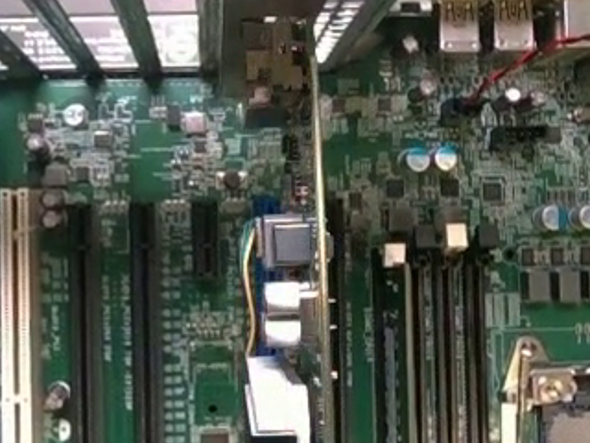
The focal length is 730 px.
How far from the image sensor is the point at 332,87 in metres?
0.250

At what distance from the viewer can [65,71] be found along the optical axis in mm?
233

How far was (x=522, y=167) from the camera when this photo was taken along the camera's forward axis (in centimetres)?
25.6

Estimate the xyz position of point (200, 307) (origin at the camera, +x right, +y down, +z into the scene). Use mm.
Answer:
(-32, 29, 242)

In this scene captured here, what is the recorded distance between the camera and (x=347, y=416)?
0.246 m

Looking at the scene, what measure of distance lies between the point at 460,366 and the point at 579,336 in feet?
0.140

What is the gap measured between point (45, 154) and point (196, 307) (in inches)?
2.83

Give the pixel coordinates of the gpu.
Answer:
(308,222)

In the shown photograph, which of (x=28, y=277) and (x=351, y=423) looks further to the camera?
(x=351, y=423)

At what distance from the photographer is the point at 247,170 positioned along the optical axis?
246 millimetres

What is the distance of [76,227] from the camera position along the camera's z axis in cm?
23.4

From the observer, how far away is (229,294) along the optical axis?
24.3cm

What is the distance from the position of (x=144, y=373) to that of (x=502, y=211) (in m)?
0.132

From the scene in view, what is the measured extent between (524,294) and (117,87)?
0.154 meters

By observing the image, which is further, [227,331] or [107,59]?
[227,331]

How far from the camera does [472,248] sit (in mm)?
244

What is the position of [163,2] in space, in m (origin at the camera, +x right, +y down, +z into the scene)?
(-0.033, -0.054, 0.176)

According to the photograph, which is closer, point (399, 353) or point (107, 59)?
point (107, 59)
